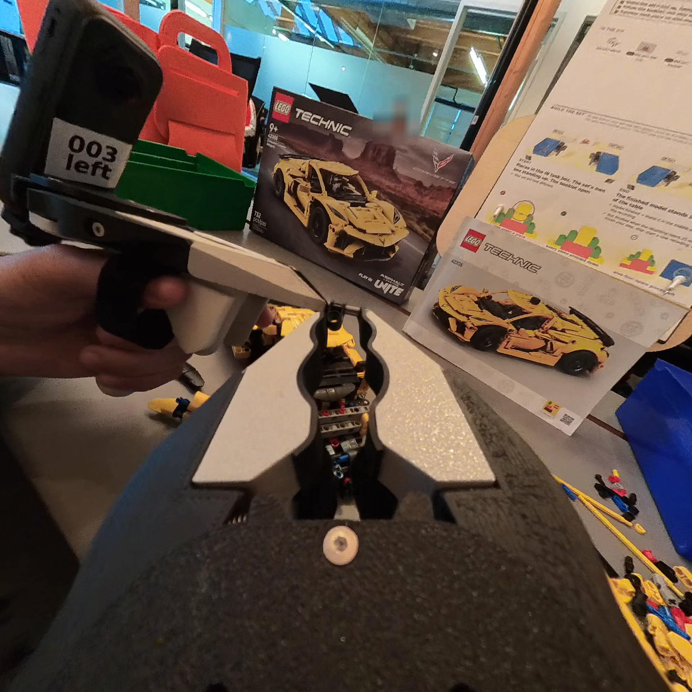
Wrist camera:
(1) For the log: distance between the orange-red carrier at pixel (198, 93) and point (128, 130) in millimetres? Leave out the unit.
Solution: 650
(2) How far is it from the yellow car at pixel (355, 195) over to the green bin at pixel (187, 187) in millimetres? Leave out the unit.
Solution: 290
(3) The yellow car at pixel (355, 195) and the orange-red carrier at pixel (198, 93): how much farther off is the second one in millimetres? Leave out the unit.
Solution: 99
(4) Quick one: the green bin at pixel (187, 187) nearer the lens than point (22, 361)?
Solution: No.
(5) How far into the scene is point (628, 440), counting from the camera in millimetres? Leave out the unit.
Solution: 418
